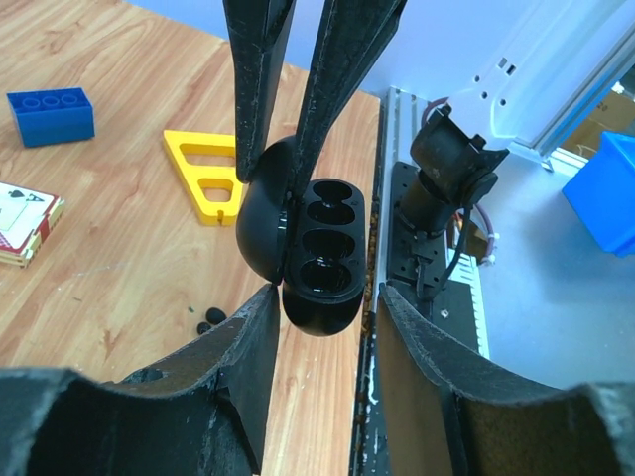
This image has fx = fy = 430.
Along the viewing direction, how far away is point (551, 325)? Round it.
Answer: 0.49 m.
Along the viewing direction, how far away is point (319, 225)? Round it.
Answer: 0.14 m.
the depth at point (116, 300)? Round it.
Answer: 0.36 m.
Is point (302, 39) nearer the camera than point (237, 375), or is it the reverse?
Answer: Point (237, 375).
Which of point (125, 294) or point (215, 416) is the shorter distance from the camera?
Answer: Point (215, 416).
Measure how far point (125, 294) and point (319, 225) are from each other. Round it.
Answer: 0.28 m.
